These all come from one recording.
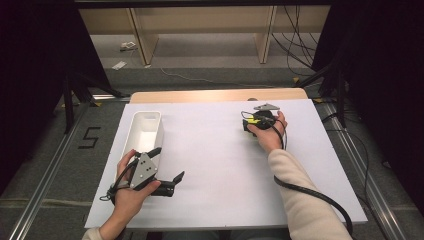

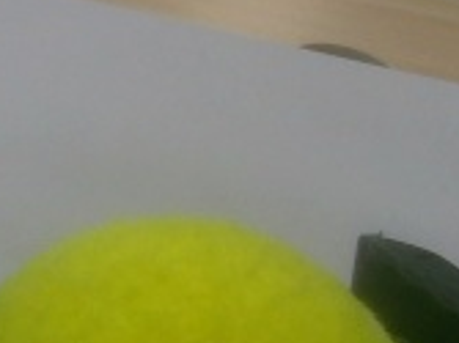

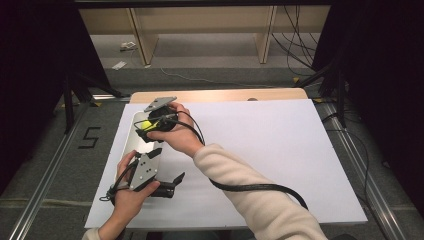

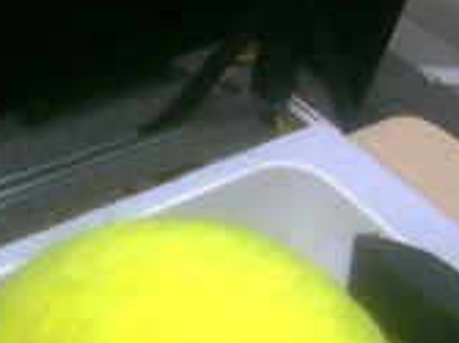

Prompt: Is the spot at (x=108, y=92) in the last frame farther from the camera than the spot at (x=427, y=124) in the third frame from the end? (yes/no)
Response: Yes

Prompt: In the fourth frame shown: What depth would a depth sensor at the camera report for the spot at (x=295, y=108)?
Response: 62 in

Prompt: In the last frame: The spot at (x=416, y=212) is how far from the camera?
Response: 15 in

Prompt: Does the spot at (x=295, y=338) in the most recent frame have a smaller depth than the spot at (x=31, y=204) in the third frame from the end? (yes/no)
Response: Yes

